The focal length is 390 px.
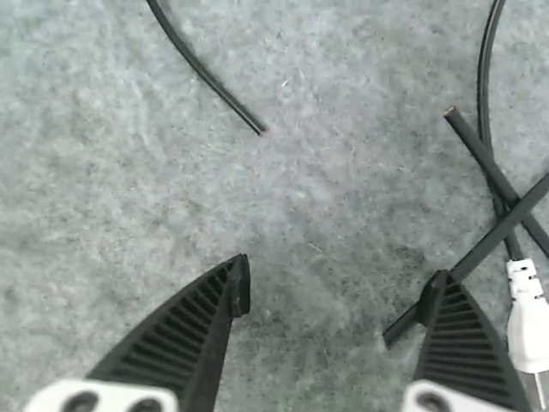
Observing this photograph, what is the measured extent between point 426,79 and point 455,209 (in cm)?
5.3

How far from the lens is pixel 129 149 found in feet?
0.46

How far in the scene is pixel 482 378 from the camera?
0.08 meters

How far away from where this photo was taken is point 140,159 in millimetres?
139

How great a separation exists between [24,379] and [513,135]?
0.20m

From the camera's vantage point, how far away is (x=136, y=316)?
13.2cm

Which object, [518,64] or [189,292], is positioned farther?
[518,64]

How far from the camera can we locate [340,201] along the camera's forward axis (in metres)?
0.14

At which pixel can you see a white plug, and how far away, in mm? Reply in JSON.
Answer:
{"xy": [528, 314], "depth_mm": 137}

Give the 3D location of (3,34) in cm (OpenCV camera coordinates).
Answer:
(-10.1, -6.2, 13.9)

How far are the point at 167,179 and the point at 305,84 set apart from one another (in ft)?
0.21

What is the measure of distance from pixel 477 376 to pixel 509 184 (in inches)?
3.76

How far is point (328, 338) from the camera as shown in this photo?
0.14 meters

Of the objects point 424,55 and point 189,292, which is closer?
point 189,292

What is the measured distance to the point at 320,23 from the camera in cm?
15.4

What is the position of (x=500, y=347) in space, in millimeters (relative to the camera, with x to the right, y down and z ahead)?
(50, 32, 88)

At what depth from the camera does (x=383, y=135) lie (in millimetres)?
151
